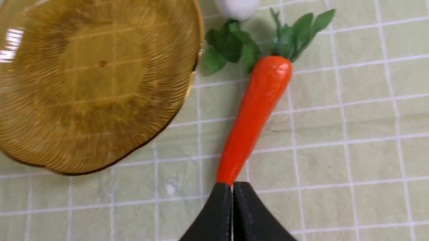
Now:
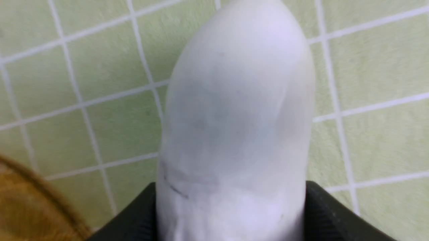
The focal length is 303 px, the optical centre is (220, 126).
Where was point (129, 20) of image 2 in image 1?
out of view
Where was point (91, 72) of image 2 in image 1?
out of view
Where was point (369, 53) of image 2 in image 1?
out of view
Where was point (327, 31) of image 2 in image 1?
out of view
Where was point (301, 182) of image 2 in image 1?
on the gripper
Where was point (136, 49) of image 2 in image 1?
out of view
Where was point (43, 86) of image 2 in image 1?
out of view
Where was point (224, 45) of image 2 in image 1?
out of view
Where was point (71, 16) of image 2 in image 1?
out of view
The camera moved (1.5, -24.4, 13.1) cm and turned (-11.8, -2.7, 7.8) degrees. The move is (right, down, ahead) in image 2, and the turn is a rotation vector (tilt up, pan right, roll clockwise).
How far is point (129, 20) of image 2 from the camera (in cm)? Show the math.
Match in image 1: out of view, so can't triangulate
Depth ≈ 16.8 cm
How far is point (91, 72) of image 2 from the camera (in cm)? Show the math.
Match in image 1: out of view, so can't triangulate
Depth ≈ 17.8 cm
